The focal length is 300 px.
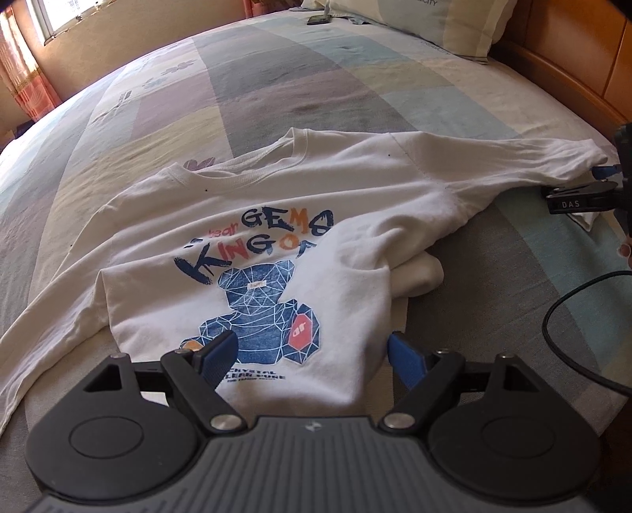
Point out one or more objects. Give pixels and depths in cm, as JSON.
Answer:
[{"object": "bed", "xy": [245, 91], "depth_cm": 43.9}]

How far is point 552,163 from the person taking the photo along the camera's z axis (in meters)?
0.296

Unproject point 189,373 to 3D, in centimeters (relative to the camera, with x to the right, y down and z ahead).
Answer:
(-3.8, 3.3, 8.2)

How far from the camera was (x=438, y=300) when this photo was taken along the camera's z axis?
0.222 m

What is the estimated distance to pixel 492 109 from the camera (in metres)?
0.372

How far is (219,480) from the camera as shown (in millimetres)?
42

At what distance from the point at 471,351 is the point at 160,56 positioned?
4.268ft

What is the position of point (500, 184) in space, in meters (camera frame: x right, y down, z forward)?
(0.198, -0.087, 0.257)

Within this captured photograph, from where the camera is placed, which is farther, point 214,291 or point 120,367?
point 214,291

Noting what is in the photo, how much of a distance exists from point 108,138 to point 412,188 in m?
0.552

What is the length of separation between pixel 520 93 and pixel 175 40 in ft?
7.331

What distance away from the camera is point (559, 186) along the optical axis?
0.253 meters

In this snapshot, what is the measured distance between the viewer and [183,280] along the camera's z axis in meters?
0.242

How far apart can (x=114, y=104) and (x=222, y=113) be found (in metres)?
0.434

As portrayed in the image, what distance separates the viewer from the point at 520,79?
45.2 cm

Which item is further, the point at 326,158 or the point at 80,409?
the point at 326,158

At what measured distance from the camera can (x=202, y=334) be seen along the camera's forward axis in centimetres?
19.6

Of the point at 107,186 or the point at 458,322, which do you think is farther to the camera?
the point at 107,186
